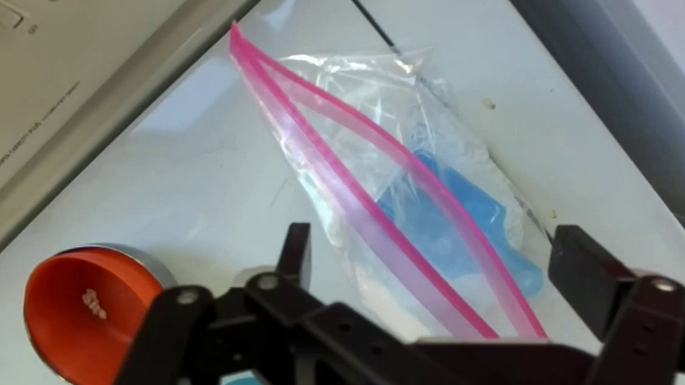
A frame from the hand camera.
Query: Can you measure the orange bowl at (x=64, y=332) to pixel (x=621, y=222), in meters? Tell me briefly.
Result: The estimated distance from pixel (x=621, y=222) to the orange bowl at (x=64, y=332) is 0.466 meters.
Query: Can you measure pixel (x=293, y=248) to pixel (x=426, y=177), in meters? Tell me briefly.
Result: The estimated distance from pixel (x=426, y=177) to pixel (x=293, y=248) is 0.221 meters.
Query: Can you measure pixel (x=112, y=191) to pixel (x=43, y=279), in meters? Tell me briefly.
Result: The estimated distance from pixel (x=43, y=279) to pixel (x=112, y=191) is 0.085 meters.
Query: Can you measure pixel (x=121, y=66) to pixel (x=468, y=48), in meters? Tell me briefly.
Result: The estimated distance from pixel (x=468, y=48) to pixel (x=121, y=66) is 0.267 meters.
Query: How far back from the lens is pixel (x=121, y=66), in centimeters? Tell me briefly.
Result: The distance from the camera to pixel (x=121, y=66) is 34.5 centimeters.
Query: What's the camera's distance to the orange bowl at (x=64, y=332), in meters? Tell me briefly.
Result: The orange bowl at (x=64, y=332) lies at roughly 0.373 meters from the camera.
